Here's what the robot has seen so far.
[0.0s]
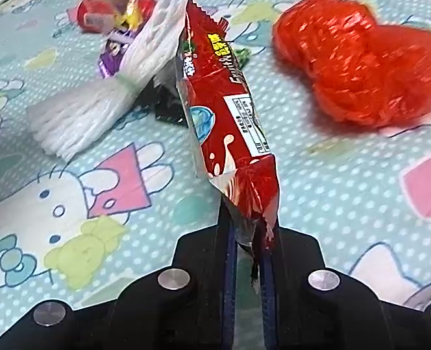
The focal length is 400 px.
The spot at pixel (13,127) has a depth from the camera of 11.1in.
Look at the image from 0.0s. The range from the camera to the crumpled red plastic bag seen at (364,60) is 6.9in.
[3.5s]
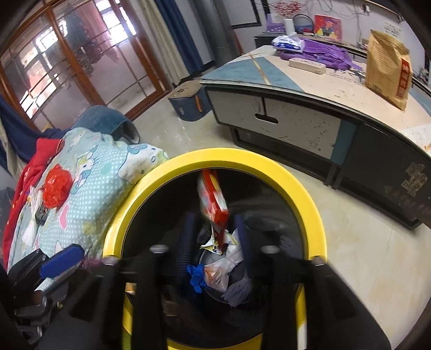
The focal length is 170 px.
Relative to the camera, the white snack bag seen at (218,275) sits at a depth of 12.3in.
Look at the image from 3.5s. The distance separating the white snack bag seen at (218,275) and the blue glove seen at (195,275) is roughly 2.0in.
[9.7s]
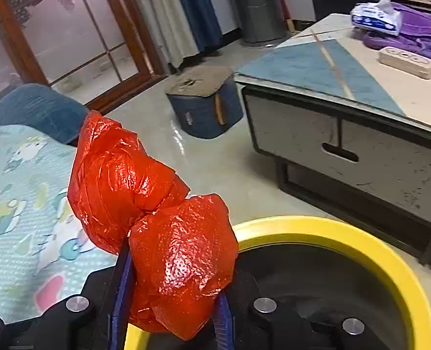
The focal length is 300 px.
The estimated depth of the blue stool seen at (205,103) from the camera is 49.1in.
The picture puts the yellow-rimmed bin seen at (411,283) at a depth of 8.0in.
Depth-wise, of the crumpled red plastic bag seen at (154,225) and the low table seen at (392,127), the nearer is the crumpled red plastic bag.
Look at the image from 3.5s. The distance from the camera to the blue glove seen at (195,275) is 12.6in.
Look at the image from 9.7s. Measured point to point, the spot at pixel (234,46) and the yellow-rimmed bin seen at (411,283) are 92.5in apart.
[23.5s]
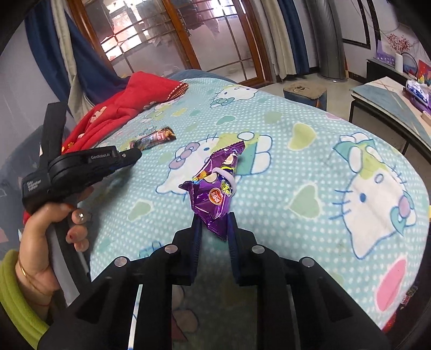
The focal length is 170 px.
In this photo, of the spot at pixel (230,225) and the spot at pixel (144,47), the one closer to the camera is the spot at pixel (230,225).
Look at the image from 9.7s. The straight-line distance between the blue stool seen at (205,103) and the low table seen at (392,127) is 33.5in.
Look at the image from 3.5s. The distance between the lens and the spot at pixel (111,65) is 51.3in.
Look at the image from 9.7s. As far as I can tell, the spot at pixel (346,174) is 28.4in from the camera.
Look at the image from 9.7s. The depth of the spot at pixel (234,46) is 89.0in.
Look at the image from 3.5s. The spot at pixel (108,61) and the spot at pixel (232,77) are 67.5in apart.
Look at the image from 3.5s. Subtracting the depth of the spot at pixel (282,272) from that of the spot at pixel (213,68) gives 74.7in.
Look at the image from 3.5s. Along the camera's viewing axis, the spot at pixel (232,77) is 23.0in out.
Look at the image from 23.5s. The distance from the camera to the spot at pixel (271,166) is 5.8in.
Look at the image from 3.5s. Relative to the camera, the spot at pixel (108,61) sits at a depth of 49.3in.
